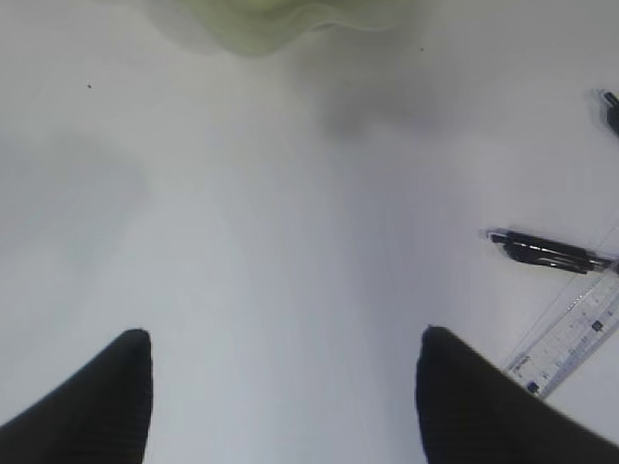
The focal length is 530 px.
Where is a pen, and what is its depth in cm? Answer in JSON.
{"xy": [524, 248], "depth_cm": 30.3}
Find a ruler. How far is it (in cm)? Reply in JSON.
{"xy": [577, 335], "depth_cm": 30.8}
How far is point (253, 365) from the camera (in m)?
0.31
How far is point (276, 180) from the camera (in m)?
0.31
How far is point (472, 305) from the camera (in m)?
0.31
